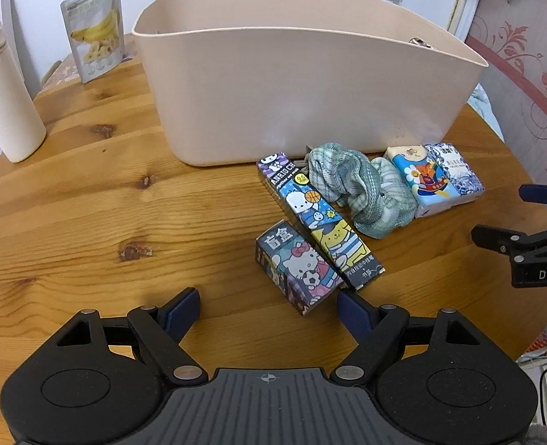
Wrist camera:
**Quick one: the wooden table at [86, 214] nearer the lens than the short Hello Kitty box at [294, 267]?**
No

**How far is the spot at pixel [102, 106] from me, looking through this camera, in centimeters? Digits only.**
27.3

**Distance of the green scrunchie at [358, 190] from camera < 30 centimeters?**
Yes

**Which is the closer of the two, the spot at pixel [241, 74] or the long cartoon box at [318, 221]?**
spot at pixel [241, 74]

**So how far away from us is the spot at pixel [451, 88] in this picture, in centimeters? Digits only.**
16.8

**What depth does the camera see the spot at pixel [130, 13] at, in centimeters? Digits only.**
40.7

